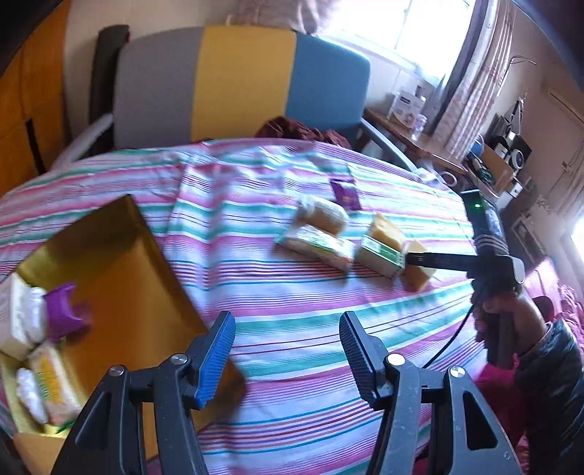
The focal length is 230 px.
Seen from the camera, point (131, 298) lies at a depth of 21 centimetres.
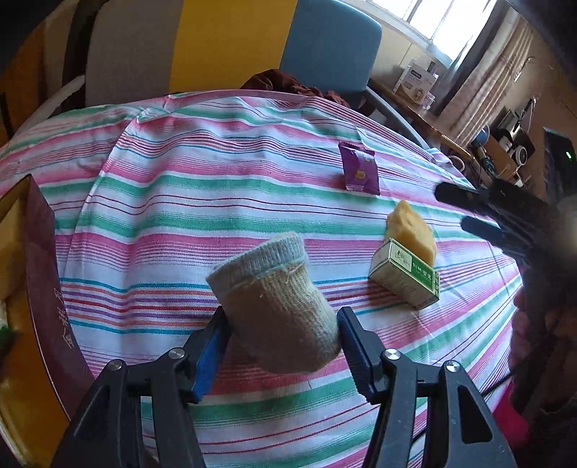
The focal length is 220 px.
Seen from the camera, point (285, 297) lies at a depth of 9 centimetres.
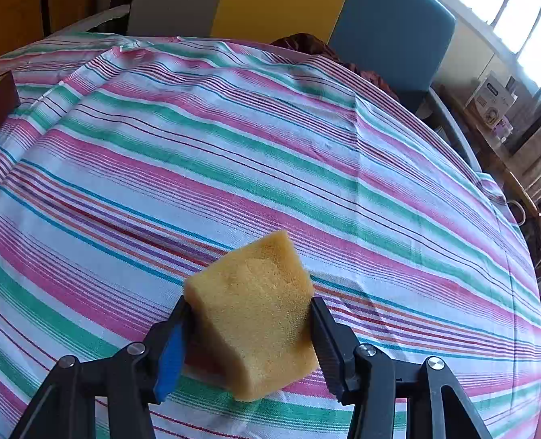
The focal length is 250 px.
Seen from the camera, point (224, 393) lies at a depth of 10 centimetres.
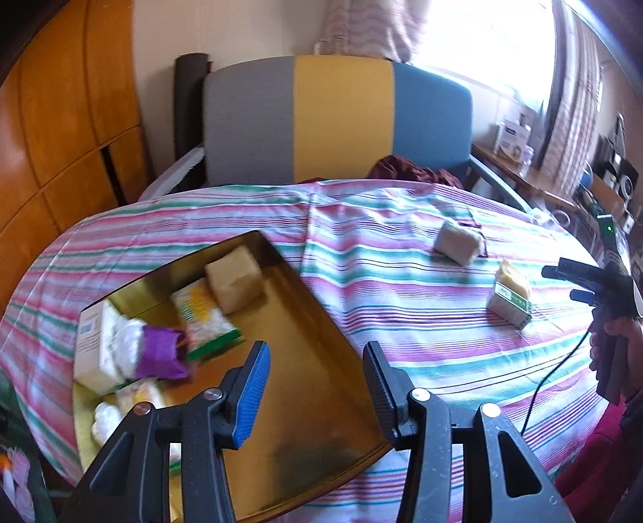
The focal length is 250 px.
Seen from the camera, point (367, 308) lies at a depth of 28 centimetres.
